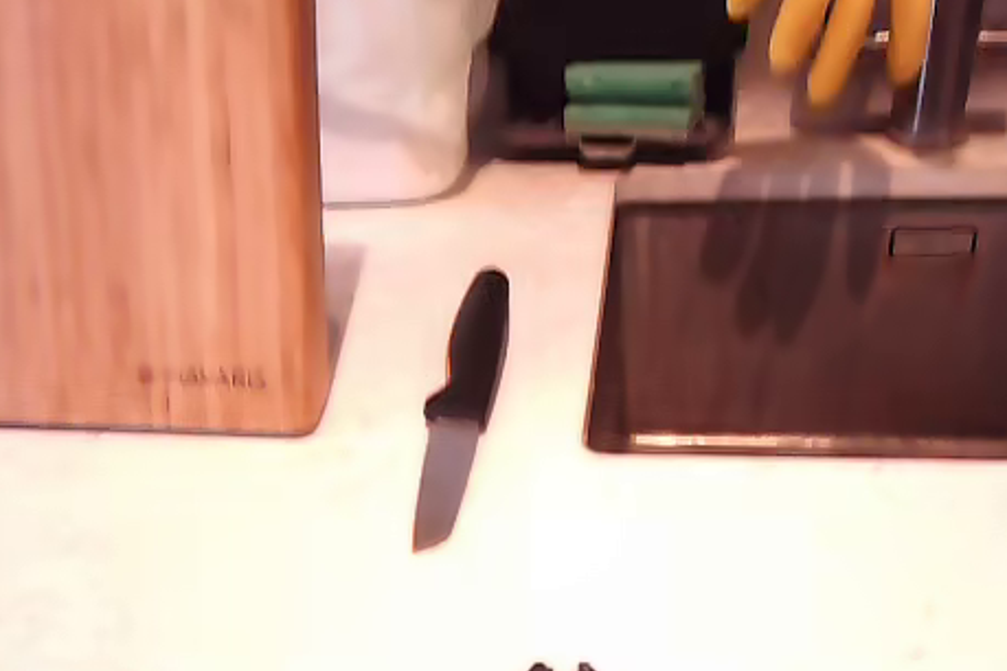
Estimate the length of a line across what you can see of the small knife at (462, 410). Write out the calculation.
Actual size ≈ 2.5 cm
Opposite edges: (426, 399), (487, 419)
Apparent size = sqrt((487 - 426)^2 + (419 - 399)^2) = 64 px
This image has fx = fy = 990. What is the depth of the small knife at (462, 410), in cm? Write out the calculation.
Depth = focal length * actual size / apparent size = 990 * 2.5 / 64 = 38.7 cm
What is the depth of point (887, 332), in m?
0.728
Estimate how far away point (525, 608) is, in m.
0.282
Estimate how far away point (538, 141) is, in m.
0.716
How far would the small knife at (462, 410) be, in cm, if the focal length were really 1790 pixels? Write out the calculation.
Depth = focal length * actual size / apparent size = 1790 * 2.5 / 64 = 69.9 cm
